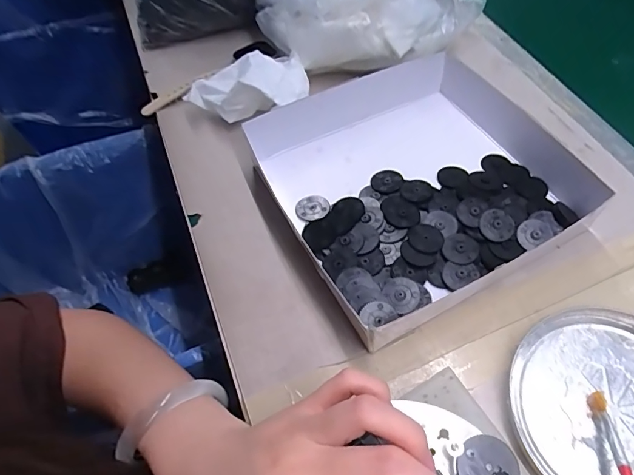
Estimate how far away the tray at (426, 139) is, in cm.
32.1
